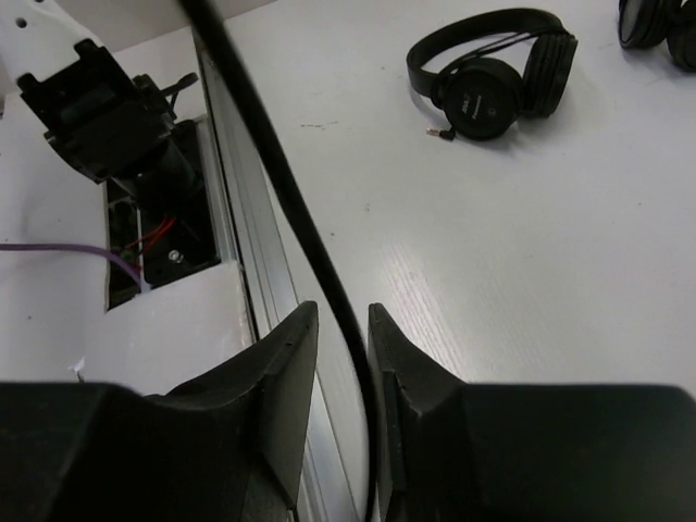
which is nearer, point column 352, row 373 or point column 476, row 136 Point column 352, row 373.
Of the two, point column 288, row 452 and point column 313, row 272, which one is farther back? Point column 313, row 272.
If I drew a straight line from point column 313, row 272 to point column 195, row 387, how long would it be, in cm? Approx. 28.3 cm.
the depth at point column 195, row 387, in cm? Approx. 7.6 cm.
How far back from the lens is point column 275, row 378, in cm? Approx. 8.5 cm.
